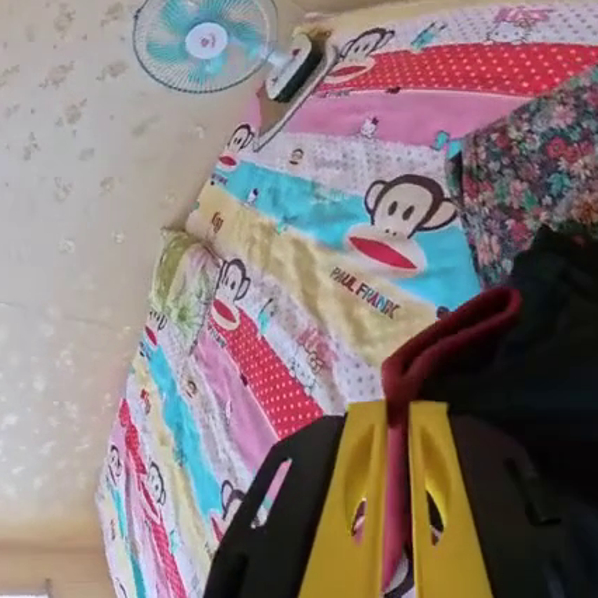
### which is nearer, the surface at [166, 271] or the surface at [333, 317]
Of the surface at [166, 271] and the surface at [333, 317], the one in front from the camera's view is the surface at [333, 317].

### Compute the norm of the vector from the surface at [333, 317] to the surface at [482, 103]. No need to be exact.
The straight-line distance between the surface at [333, 317] and the surface at [482, 103] is 433 millimeters.

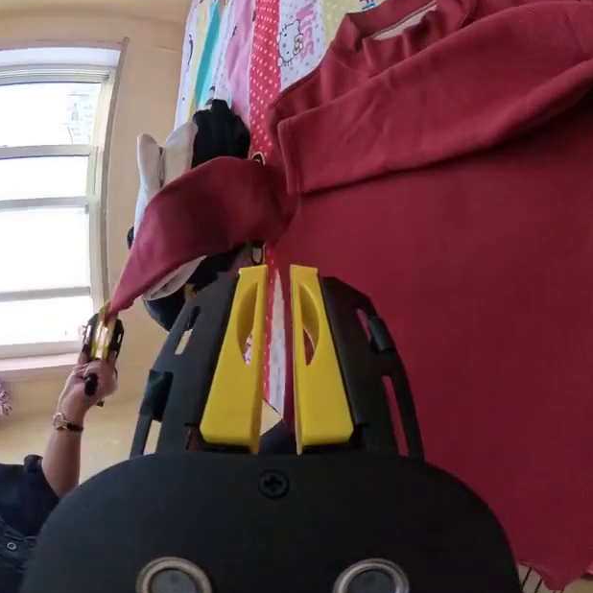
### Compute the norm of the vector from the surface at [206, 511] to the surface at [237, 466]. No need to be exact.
The straight-line distance between the surface at [206, 511] and the surface at [237, 466] is 11 millimeters.

